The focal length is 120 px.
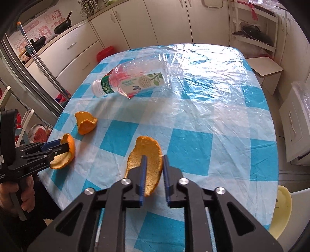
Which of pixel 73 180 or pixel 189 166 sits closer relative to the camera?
pixel 189 166

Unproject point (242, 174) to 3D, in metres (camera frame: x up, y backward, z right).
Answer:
(-0.053, -0.104, 0.103)

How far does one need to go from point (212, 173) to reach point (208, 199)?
0.063 meters

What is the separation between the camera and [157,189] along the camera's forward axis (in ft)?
0.415

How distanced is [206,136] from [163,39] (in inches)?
48.99

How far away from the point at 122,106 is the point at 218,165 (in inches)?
7.38

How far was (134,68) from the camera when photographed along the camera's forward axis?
177mm

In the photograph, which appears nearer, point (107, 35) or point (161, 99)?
point (161, 99)

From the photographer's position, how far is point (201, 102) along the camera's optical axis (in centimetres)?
17.3

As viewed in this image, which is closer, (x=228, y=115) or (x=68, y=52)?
(x=228, y=115)

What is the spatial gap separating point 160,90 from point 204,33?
3.491 feet

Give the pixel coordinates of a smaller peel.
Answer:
(149, 155)

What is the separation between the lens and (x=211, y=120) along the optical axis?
6.05 inches

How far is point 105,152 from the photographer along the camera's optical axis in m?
0.174

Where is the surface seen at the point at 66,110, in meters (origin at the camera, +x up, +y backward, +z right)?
(0.058, -0.279, -0.261)

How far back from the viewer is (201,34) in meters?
0.771

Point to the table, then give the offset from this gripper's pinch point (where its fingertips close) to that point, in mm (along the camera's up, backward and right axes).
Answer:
[213,116], offset (56, -27, 82)

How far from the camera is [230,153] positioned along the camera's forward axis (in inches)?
4.85

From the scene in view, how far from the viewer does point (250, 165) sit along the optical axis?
106 millimetres
